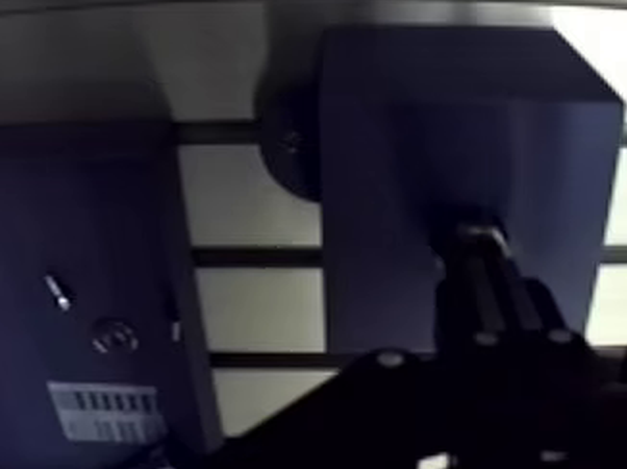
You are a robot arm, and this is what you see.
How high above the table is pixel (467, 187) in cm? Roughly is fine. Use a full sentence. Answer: Measured up from the table, pixel (467, 187) is at 7 cm.
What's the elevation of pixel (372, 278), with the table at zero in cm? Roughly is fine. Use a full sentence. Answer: Relative to the table, the height of pixel (372, 278) is 7 cm.
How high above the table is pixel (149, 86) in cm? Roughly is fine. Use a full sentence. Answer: Relative to the table, the height of pixel (149, 86) is 0 cm.
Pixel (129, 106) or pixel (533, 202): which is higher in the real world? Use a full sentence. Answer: Of pixel (129, 106) and pixel (533, 202), pixel (533, 202) is higher.
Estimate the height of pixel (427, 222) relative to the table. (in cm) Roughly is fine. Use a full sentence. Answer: Relative to the table, the height of pixel (427, 222) is 7 cm.
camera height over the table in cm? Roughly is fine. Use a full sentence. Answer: The camera is 23 cm above the table.
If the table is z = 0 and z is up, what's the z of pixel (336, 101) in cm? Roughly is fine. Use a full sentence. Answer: Measured up from the table, pixel (336, 101) is at 7 cm.
